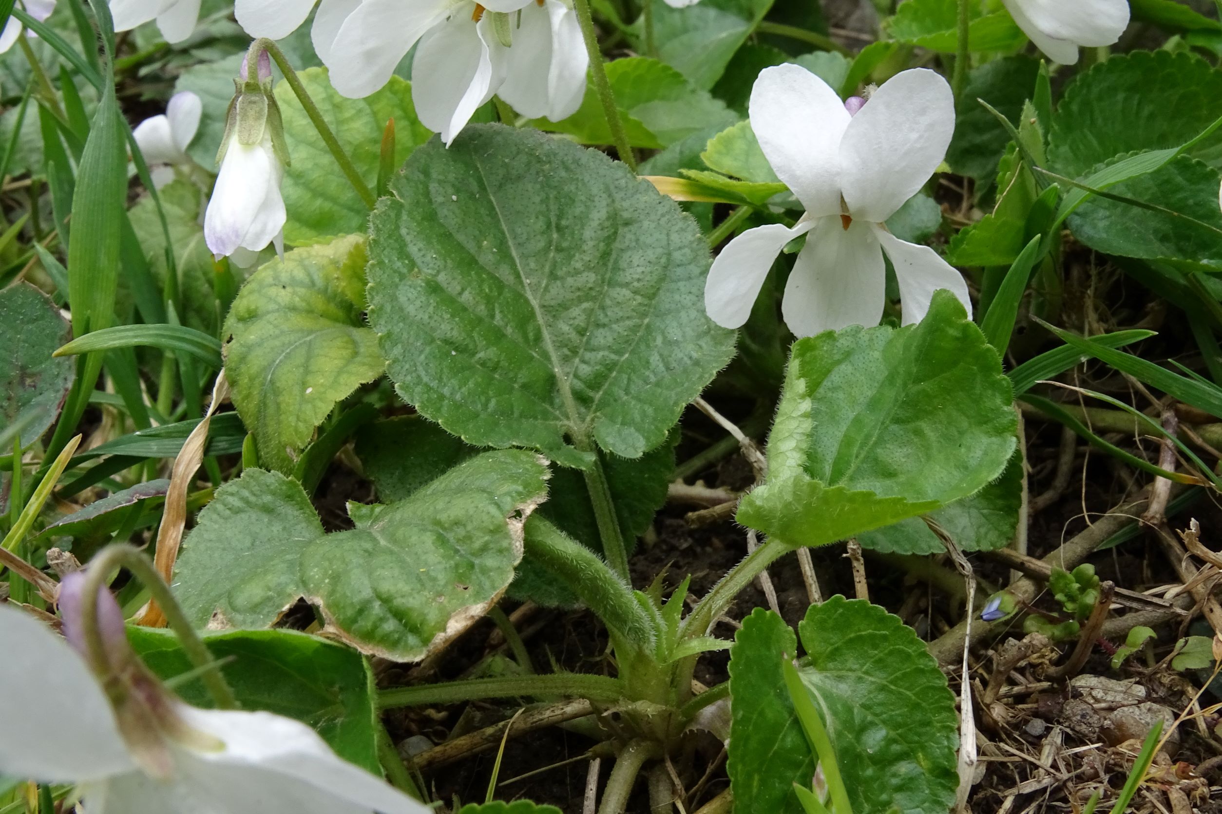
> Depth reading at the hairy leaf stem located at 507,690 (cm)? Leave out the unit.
11.3
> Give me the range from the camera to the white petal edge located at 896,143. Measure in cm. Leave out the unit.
11.5
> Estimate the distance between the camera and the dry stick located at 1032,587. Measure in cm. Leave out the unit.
12.6
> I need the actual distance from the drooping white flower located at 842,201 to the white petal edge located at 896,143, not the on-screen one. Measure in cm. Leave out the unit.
0.7
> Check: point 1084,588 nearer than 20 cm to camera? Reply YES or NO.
YES
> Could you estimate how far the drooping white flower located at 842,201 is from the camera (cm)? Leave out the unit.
11.9
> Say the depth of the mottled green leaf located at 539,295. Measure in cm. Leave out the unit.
12.7
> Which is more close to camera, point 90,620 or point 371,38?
point 90,620
